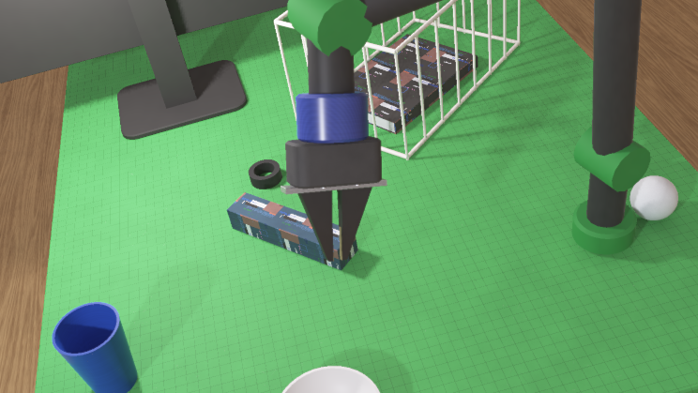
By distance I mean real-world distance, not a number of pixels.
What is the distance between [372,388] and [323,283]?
0.662 feet

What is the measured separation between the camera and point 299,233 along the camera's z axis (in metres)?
1.01

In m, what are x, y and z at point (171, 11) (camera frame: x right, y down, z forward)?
(-0.291, -0.302, 1.264)

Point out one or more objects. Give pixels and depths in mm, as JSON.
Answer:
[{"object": "cup", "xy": [102, 362], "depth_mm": 845}, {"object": "ball", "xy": [654, 198], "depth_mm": 957}, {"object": "book", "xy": [409, 81], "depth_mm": 1274}, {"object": "box", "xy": [283, 228], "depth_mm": 1023}]

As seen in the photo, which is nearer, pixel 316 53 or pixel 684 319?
pixel 316 53

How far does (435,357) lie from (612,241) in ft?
0.86

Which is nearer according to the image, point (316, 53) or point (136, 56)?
point (316, 53)

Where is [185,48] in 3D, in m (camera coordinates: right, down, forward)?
(-0.321, -0.290, 1.513)

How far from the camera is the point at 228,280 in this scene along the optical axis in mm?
1017

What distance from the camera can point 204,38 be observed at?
1.53 m

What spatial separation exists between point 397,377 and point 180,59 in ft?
2.27

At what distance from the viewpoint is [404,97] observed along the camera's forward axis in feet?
4.07

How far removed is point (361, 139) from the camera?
2.381ft

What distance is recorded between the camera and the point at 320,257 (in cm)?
101.0

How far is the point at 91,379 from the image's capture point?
0.86 meters

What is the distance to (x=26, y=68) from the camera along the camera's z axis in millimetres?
1252

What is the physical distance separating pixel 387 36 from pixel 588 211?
620mm
